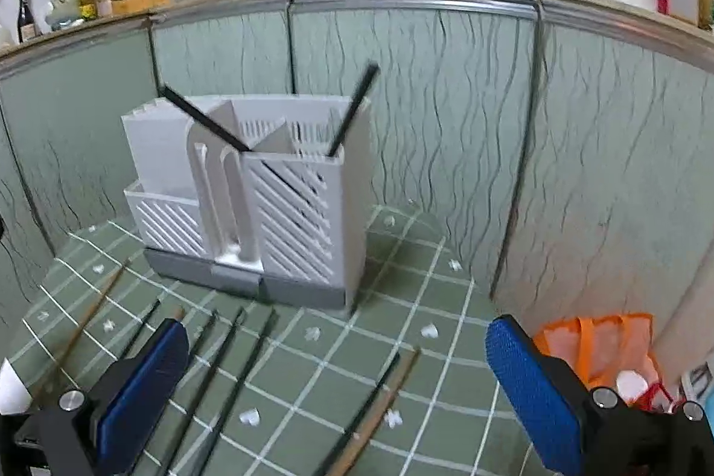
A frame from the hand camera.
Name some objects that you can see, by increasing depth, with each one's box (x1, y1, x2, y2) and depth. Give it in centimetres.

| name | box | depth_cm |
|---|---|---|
| black chopstick | [159, 85, 252, 153] | 22.0 |
| orange bag | [534, 313, 661, 388] | 48.1 |

